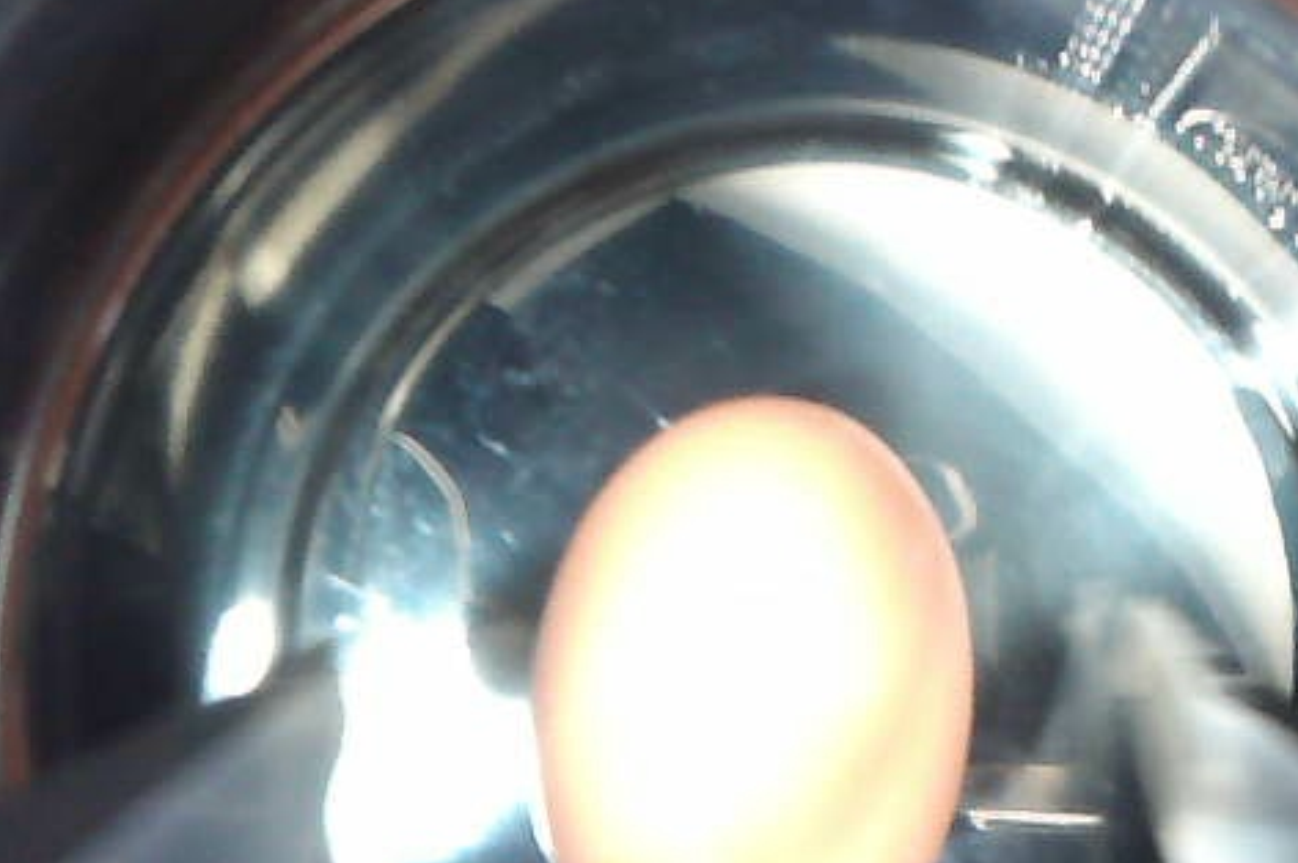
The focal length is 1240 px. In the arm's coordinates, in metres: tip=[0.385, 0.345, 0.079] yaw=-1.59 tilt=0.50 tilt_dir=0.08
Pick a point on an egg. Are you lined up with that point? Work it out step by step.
Egg: at (754, 691)
Where the gripper would land: (754, 664)
Offset right in the picture ≈ 0.001 m
Offset up in the picture ≈ 0.000 m
Picture right, in the arm's axes = (cos(yaw), sin(yaw)) = (cos(-1.59), sin(-1.59)) = (-0.019, -1.000)
Picture up, in the arm's axes = (-sin(yaw), cos(yaw)) = (1.000, -0.019)
Move = offset right × picture right + offset up × picture up = 0.001 × (-0.019, -1.000) + 0.000 × (1.000, -0.019) = (0.000, -0.001) m
New position = tip + move = (0.385, 0.345) + (0.000, -0.001) = (0.385, 0.344) m
Distance to move = √(0.000² + (-0.001)²) = 0.001 m
Lined up (within 0.02 m)? 0.001 < 0.02, so yes
